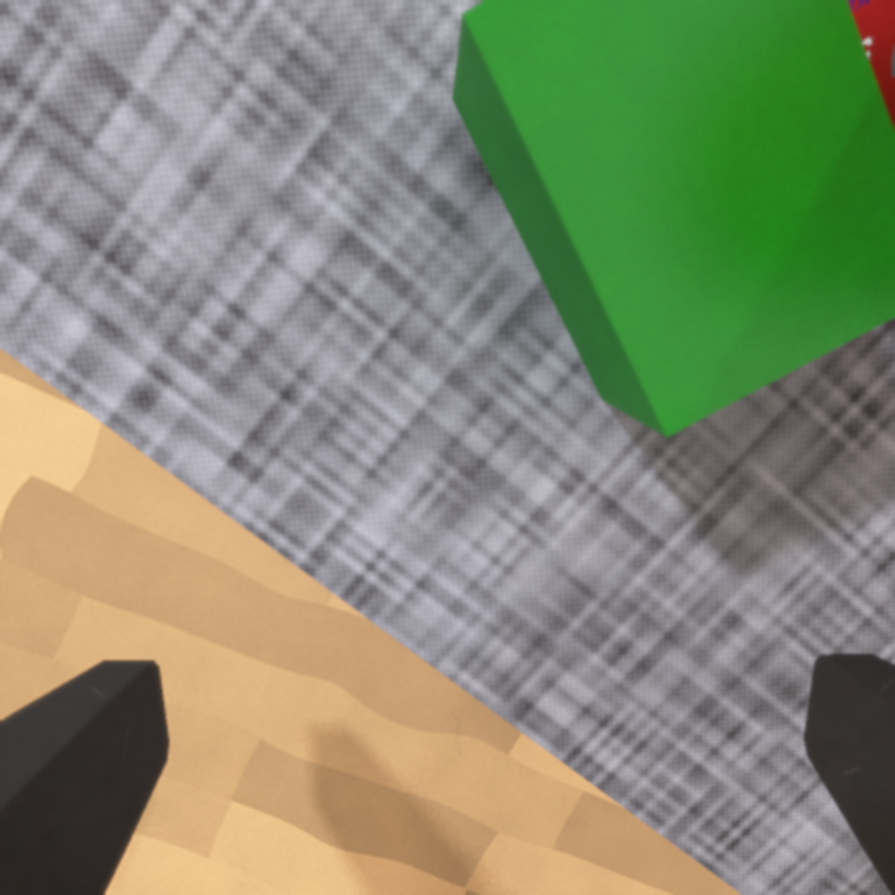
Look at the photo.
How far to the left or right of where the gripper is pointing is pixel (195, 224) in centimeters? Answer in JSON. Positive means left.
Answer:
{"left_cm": 4.7}
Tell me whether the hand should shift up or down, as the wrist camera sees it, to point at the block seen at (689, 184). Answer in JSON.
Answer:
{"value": "up"}
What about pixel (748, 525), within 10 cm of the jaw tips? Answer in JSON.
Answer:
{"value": true}
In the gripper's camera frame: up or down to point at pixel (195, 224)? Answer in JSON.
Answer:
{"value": "up"}
